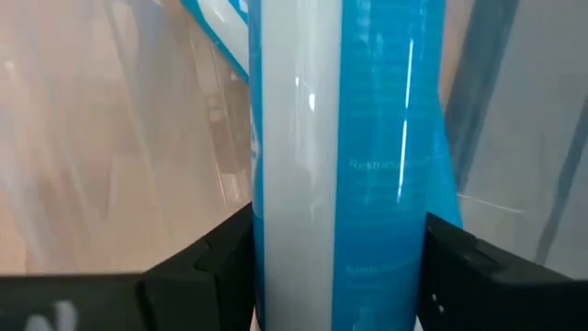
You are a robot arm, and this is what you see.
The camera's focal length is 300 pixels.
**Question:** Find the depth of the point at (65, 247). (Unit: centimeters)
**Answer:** About 21.3 cm.

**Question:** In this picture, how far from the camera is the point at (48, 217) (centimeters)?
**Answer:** About 20.7 cm.

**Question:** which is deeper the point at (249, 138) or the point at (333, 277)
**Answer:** The point at (249, 138).

